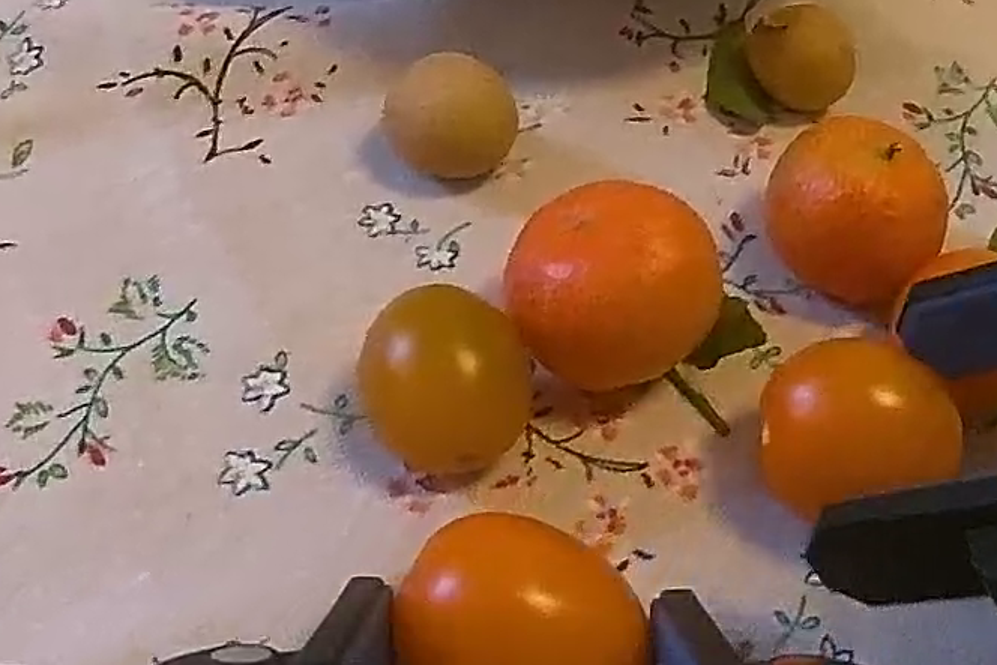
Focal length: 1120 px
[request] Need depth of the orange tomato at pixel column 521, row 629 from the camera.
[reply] Approximately 5.7 in.
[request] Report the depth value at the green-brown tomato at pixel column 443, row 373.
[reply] Looks like 7.0 in.
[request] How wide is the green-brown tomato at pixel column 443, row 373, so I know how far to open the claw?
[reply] roughly 1.1 in
